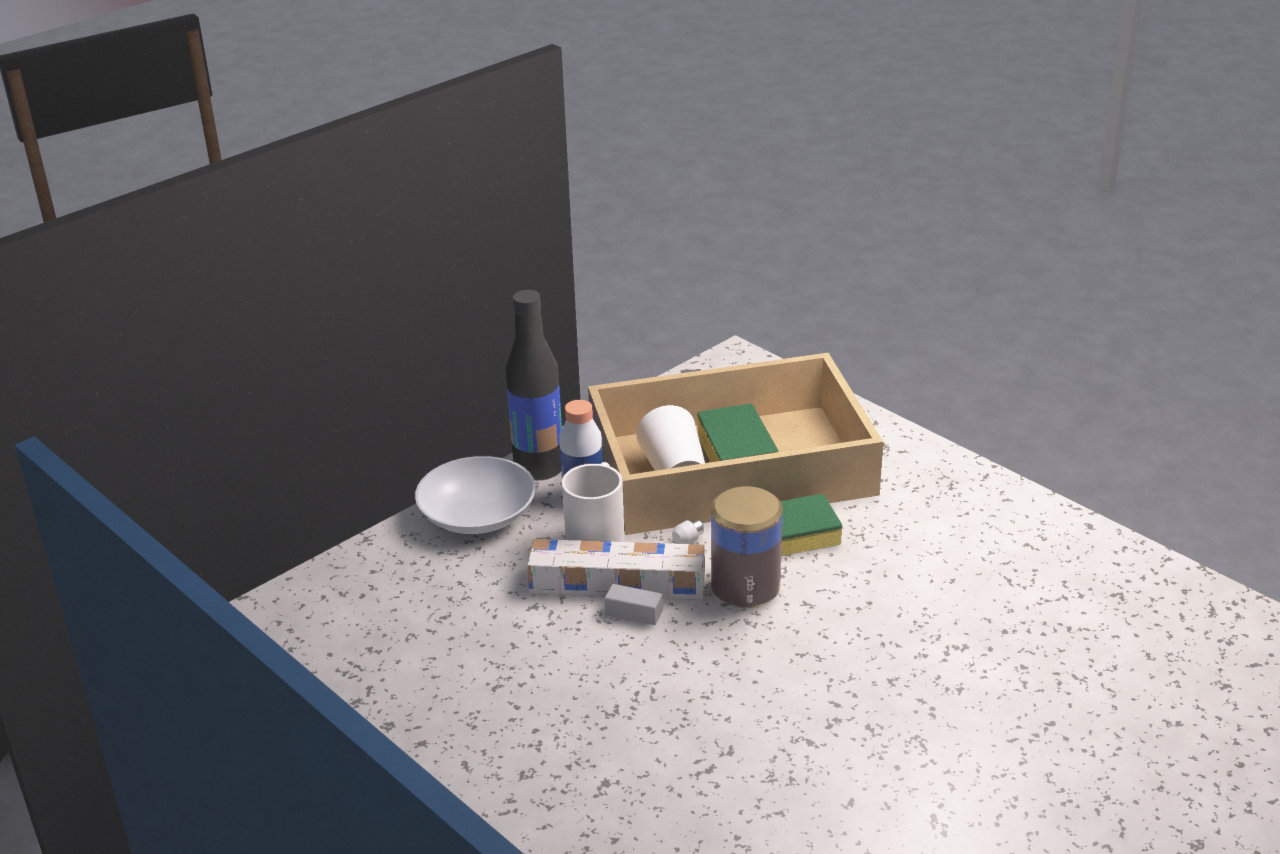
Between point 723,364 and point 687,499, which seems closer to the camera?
point 687,499

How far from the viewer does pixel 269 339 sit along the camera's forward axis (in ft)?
6.88

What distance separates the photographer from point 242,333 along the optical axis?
2.06 meters

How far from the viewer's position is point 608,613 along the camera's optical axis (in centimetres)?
172.6

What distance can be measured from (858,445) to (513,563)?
0.41 meters

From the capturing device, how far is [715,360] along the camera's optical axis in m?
2.15

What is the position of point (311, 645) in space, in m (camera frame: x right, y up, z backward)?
(-0.340, -0.226, -1.702)

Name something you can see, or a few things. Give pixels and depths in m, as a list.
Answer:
- box [616, 567]: 1.733 m
- mug [593, 503]: 1.754 m

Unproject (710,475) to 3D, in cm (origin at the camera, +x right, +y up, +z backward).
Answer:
(7.8, -5.4, -182.4)

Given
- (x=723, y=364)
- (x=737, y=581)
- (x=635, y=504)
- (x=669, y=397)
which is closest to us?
(x=737, y=581)

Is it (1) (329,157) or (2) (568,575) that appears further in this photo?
(1) (329,157)

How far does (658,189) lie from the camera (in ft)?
15.40

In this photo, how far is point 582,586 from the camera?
5.740ft

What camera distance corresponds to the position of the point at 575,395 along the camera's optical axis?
255.4cm

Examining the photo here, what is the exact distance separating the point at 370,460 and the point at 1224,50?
4.13 m

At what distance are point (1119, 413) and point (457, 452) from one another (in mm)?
1840

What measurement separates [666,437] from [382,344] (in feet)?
1.74

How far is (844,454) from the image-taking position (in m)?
1.85
